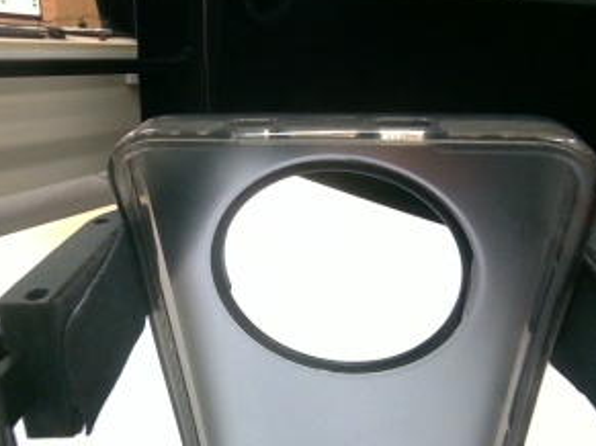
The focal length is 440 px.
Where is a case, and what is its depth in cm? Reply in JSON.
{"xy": [502, 172], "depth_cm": 6.8}
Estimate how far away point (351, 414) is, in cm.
9.0
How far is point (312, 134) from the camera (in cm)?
7.1
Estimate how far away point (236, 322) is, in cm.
8.6
